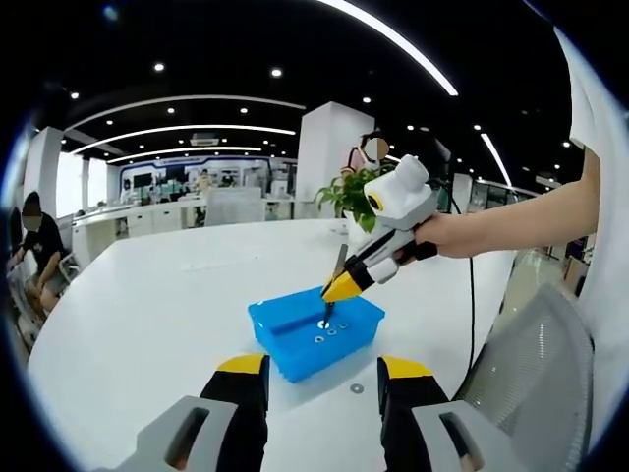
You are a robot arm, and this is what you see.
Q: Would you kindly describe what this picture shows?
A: In a bright office with a dark ceiling, a hand holds a white gripper device with a yellow and black tip over a blue plastic container with small metal rings on it, on a white table.
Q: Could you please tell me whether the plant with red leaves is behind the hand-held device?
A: There is a plant behind the hand-held device, but its leaves are green rather than red.
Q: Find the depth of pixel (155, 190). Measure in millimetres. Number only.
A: 3525
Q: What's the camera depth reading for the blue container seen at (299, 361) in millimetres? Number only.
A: 204
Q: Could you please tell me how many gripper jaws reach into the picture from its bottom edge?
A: There are two gripper jaws at the bottom edge.
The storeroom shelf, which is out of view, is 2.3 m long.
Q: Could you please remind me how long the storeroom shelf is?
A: The storeroom shelf is 2.3 m long.
